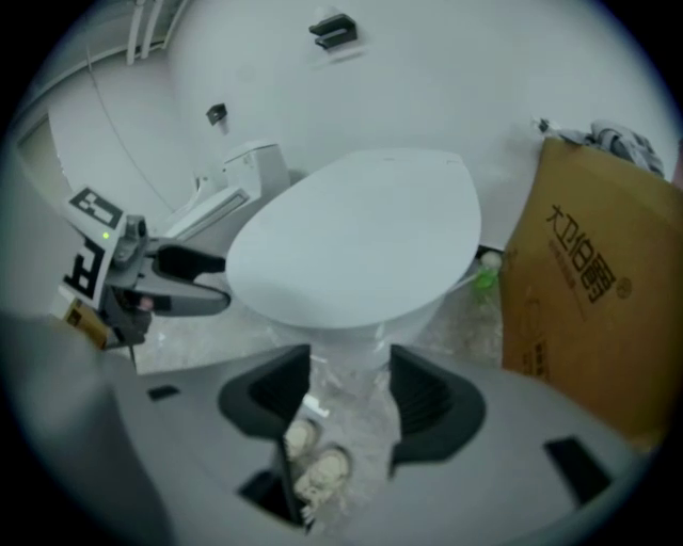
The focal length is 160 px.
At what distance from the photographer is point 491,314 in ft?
1.732

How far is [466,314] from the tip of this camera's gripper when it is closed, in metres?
0.694

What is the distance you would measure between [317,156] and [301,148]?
12.5 centimetres

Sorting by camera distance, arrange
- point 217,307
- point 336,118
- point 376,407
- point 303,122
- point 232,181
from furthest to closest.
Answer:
1. point 232,181
2. point 303,122
3. point 336,118
4. point 376,407
5. point 217,307

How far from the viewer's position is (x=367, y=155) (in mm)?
478

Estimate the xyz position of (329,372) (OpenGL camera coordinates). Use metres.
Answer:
(-0.051, -0.352, -0.478)

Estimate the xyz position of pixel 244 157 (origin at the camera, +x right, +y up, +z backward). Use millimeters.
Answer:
(-527, 584, -669)

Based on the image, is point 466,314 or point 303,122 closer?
point 466,314

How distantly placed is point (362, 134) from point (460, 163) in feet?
1.677

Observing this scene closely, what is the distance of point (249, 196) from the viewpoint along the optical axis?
2.324 ft

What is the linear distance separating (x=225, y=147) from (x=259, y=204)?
3.614 feet

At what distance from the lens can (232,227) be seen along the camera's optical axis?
0.649m

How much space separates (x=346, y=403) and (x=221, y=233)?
0.832m

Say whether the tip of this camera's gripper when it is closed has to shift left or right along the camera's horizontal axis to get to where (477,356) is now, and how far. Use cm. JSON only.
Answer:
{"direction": "right", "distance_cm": 49.0}

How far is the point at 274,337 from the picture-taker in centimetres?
60.7

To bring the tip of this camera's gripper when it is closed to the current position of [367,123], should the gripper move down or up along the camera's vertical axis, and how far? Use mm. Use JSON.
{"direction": "up", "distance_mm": 711}

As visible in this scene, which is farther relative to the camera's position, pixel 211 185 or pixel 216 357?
pixel 211 185

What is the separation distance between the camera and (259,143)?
64.5 centimetres

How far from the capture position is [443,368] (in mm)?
60

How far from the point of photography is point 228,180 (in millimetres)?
816

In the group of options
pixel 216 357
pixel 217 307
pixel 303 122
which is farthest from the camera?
pixel 303 122

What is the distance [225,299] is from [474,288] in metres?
0.876

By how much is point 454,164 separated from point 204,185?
186.3 cm

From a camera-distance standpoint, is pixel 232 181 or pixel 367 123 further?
pixel 232 181

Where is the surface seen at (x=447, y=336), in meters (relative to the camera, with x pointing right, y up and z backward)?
(0.385, -0.258, -0.512)

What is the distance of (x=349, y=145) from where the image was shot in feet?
2.276

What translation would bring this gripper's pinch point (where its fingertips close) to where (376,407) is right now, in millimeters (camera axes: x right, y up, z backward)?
(101, -367, -277)
